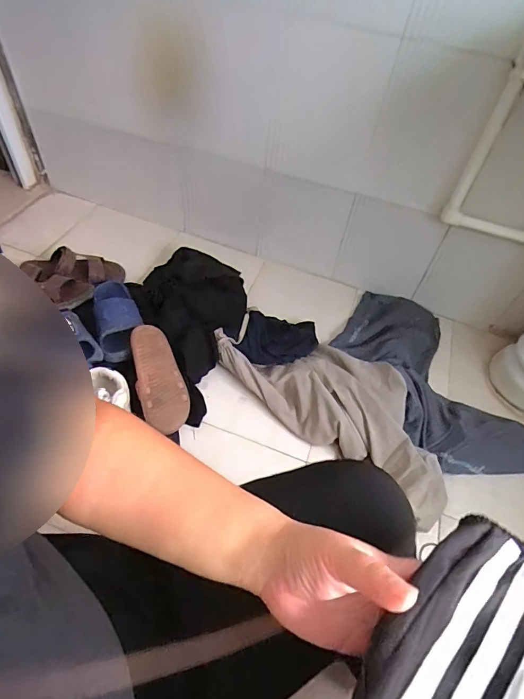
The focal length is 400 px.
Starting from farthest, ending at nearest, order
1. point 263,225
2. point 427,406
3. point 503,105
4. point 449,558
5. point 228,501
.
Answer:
1. point 263,225
2. point 427,406
3. point 503,105
4. point 228,501
5. point 449,558

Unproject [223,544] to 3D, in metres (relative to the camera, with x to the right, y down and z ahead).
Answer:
(-0.027, 0.138, 0.285)

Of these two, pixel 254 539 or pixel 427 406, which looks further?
pixel 427 406

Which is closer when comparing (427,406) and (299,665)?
(299,665)

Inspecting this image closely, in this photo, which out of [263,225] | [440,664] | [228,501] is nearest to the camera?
[228,501]

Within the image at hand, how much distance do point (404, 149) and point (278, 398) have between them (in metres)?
0.660

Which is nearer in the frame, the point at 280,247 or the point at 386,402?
the point at 386,402

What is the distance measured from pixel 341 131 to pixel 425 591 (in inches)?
42.59

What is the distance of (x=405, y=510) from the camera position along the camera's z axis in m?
0.414

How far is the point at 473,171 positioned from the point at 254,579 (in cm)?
96.0

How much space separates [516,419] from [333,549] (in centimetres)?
101.4

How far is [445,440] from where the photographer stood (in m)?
0.927

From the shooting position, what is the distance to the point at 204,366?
3.311 ft

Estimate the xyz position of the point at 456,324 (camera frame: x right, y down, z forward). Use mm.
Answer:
(590, -76, 1223)

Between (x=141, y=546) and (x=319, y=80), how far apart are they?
0.916m

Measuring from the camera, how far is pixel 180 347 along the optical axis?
1.009 metres

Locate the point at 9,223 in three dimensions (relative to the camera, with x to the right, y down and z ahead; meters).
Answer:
(-0.920, -0.458, 1.470)

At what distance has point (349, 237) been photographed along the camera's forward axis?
1173 mm

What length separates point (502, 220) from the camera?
97.3cm

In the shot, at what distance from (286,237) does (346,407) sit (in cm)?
71.1

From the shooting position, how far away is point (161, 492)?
297 mm

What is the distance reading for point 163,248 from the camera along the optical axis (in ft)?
4.211

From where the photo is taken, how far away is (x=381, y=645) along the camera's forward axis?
0.228 metres
